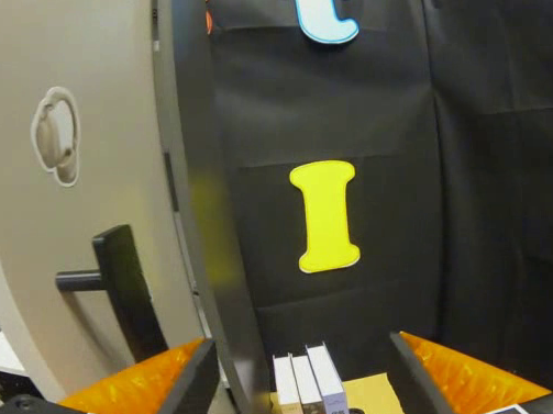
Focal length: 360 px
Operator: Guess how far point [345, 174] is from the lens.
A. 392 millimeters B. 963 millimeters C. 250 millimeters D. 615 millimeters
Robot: B. 963 millimeters
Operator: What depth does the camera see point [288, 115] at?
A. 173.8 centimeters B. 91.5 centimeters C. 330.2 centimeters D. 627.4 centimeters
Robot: B. 91.5 centimeters
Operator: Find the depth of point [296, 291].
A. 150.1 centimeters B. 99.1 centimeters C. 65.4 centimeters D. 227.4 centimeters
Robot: B. 99.1 centimeters
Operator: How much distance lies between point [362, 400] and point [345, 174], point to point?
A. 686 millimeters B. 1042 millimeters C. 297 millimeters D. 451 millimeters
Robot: A. 686 millimeters
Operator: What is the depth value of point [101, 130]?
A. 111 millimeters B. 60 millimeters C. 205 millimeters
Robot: C. 205 millimeters
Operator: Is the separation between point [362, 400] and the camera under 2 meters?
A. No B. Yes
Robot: B. Yes
